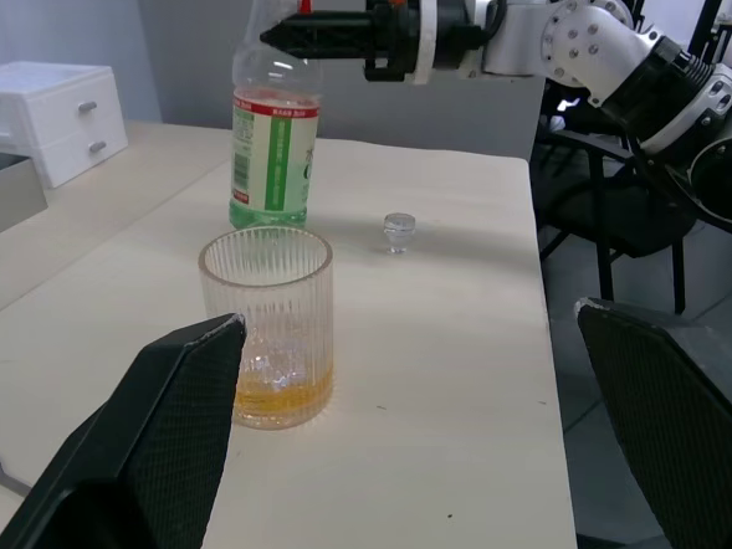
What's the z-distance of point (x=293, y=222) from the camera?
403 millimetres.

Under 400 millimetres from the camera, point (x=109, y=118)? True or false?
False.

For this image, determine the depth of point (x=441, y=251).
458 millimetres.

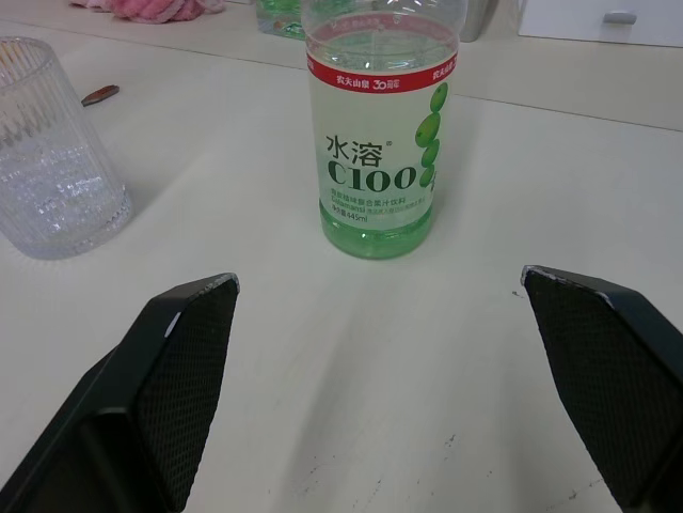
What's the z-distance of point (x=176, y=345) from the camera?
67 millimetres.

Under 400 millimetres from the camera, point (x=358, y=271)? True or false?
True.

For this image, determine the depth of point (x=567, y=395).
86 millimetres.

